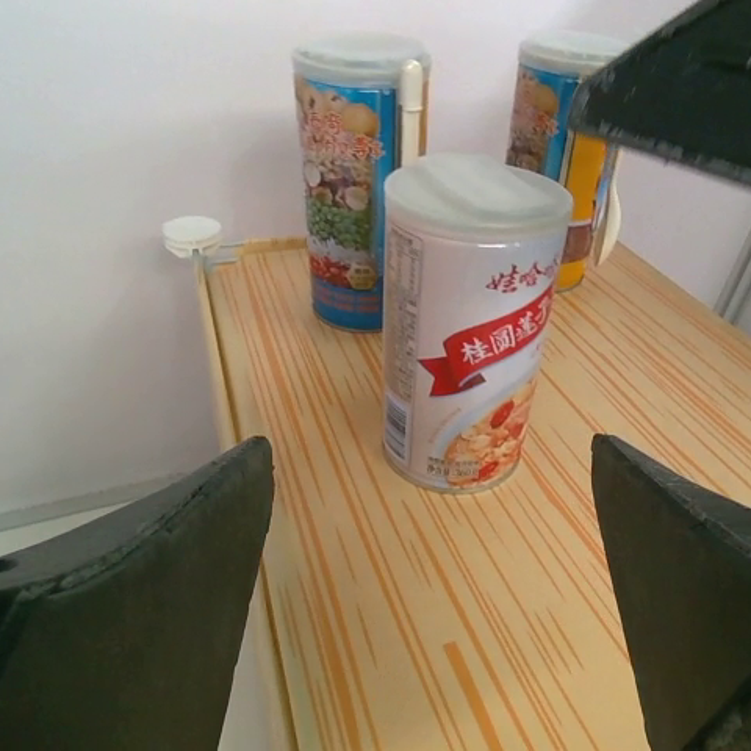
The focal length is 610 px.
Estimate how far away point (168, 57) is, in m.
0.419
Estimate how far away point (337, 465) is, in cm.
26.0
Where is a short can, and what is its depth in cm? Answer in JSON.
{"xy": [554, 58], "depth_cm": 32.0}
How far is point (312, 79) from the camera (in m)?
0.272
